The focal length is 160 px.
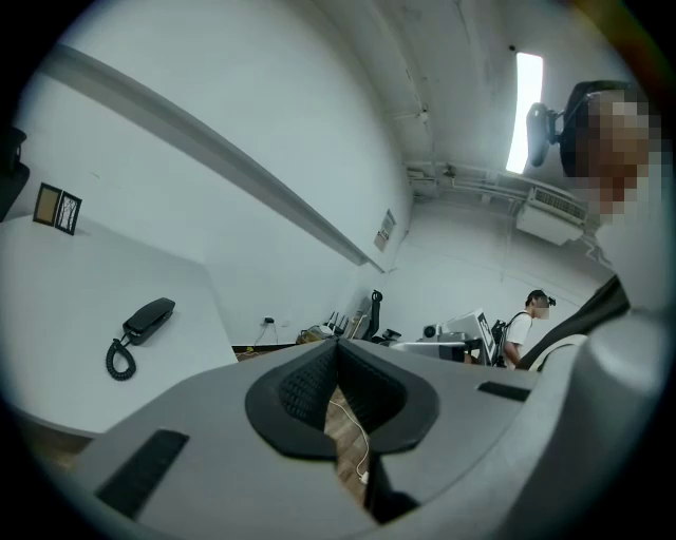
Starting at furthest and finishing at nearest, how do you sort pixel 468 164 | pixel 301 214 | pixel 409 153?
pixel 409 153 → pixel 468 164 → pixel 301 214

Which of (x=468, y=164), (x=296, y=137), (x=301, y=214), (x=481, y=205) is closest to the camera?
(x=296, y=137)

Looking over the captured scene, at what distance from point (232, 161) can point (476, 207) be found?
3131 mm

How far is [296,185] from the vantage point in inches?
37.56

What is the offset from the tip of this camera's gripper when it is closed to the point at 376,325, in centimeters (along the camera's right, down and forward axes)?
(56.0, 76.4, 209.7)

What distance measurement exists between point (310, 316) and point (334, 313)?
1.439 feet

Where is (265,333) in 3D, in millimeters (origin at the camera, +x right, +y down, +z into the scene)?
(-676, 612, 1374)

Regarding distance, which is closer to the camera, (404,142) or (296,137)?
(296,137)

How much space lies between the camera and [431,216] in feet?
7.923

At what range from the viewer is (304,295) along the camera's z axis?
159.9 centimetres

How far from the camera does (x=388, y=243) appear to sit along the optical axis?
226.5 centimetres

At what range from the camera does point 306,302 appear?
65.00 inches

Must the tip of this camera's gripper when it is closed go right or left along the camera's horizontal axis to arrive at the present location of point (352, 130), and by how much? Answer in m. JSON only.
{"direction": "right", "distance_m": 0.118}

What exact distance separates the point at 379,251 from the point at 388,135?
1.449 m

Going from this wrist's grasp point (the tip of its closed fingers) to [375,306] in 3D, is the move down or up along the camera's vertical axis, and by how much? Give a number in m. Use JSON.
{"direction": "down", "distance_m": 0.481}

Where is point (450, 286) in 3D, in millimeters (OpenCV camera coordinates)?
(1676, 254, 2072)

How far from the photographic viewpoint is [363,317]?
99.03 inches

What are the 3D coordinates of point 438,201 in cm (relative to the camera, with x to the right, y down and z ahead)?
(175.2, -116.6, 236.6)

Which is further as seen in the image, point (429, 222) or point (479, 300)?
point (429, 222)

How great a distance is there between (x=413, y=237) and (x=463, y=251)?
2.705 ft

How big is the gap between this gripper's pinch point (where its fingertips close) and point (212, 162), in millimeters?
1104

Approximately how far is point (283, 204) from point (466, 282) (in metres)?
2.529

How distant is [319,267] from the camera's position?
1.608m

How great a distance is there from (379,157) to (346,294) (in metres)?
1.712

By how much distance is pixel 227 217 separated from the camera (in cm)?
85.0

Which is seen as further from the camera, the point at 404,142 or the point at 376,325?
the point at 376,325

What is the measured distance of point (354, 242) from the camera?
1.632 m
